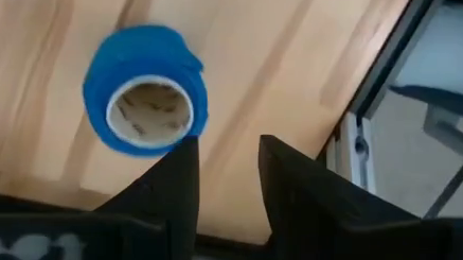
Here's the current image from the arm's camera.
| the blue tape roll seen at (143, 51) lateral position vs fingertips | 3 cm to the left |
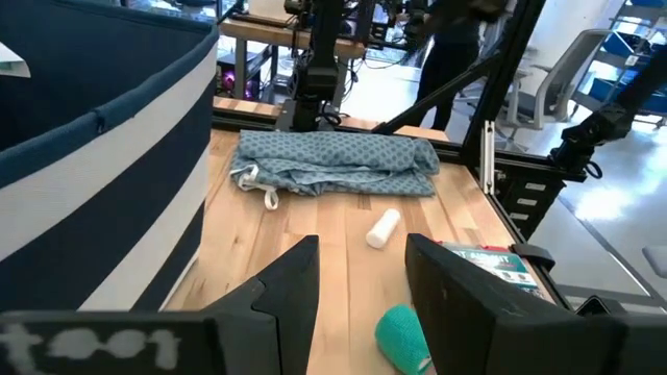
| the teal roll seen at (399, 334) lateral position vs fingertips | 5 cm to the right |
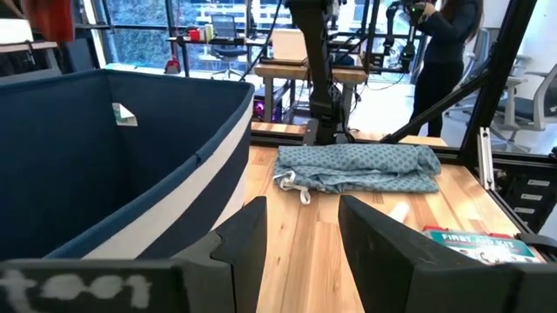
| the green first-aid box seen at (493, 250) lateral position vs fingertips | 29 cm to the right |
